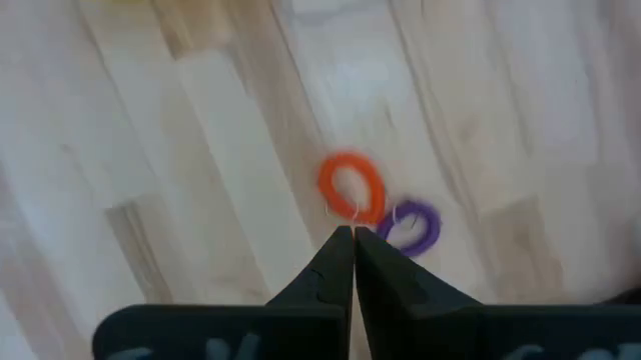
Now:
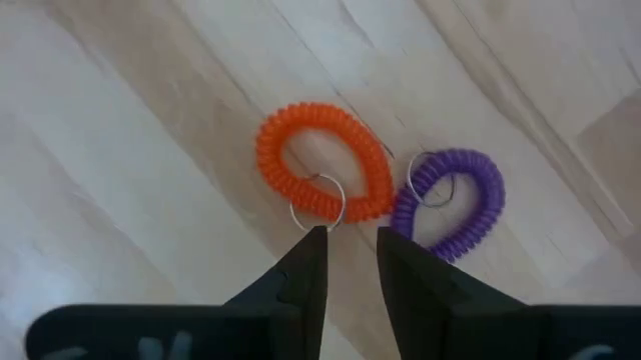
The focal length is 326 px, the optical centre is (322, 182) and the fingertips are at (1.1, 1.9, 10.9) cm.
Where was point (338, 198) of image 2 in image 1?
[354, 210]
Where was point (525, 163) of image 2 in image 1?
[455, 221]
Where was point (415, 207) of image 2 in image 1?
[392, 226]
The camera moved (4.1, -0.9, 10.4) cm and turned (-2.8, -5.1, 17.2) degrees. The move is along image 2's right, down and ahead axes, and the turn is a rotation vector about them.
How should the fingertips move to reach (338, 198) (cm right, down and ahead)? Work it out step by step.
Match in image 1: (354, 210)
Lens distortion: small
Corrected for the turn = (354, 210) rotated by (2.8, 5.1, -17.2) degrees = (388, 179)
Disparity in x = 388 - 338 = 50 px
Pixels from centre = 388 - 322 = 66 px
Depth = (focal length · move right - pixels from centre · move ahead) / disparity = (326 · 4.1 - 66 · 10.4) / 50 = (1336.6 - 686.4) / 50 = 650.2 / 50 = 13.0 cm
Right of the camera = (x - centre x) · depth / focal length = (338 - 322) · 13.0 / 326 = 0.6 cm
Down from the camera = (y - centre y) · depth / focal length = (198 - 182) · 13.0 / 326 = 0.6 cm
From the fingertips = (right, down, depth) - fingertips = (0.6, 0.6, 13.0) - (1.1, 1.9, 10.9) = (-0.5, -1.3, 2.1) cm
Is that point where the fingertips would close? no
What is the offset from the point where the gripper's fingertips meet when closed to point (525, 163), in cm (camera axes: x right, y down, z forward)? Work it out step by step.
Match in image 1: (455, 221)
Lens distortion: small
Corrected for the turn = (455, 221) rotated by (2.8, 5.1, -17.2) degrees = (493, 159)
Disparity in x = 493 - 525 = -32 px
Pixels from centre = 493 - 322 = 171 px
Depth = (focal length · move right - pixels from centre · move ahead) / disparity = (326 · 4.1 - 171 · 10.4) / (-32) = (1336.6 - 1778.4) / (-32) = -441.8 / (-32) = 13.8 cm
Right of the camera = (x - centre x) · depth / focal length = (525 - 322) · 13.8 / 326 = 8.6 cm
Down from the camera = (y - centre y) · depth / focal length = (163 - 182) · 13.8 / 326 = -0.8 cm
From the fingertips = (right, down, depth) - fingertips = (8.6, -0.8, 13.8) - (1.1, 1.9, 10.9) = (7.5, -2.7, 2.9) cm
Is that point where the fingertips would close? no
